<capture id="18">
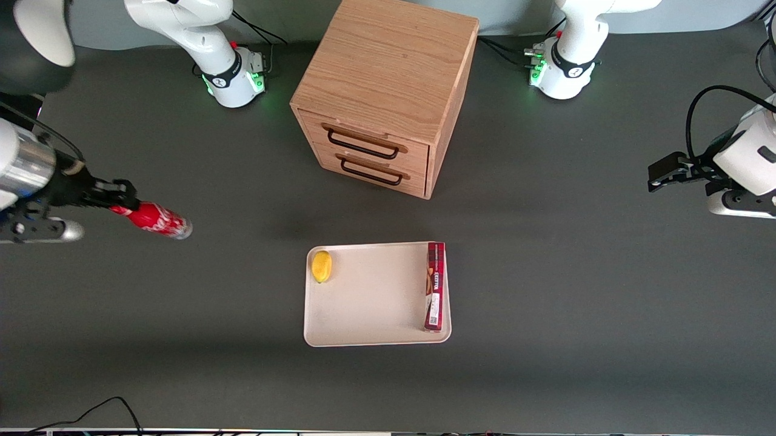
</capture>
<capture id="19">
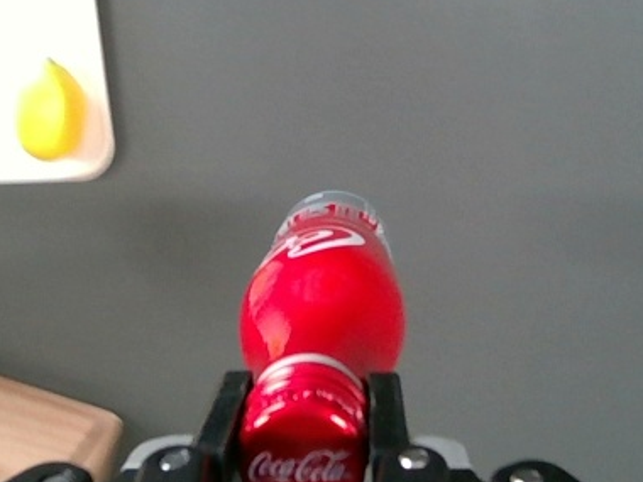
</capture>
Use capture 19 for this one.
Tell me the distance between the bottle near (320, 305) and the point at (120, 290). 488 millimeters.
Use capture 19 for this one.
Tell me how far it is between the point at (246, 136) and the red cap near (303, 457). 463 millimeters.
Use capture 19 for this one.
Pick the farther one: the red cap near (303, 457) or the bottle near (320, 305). The bottle.
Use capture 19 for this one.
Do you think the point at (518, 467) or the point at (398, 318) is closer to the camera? The point at (518, 467).
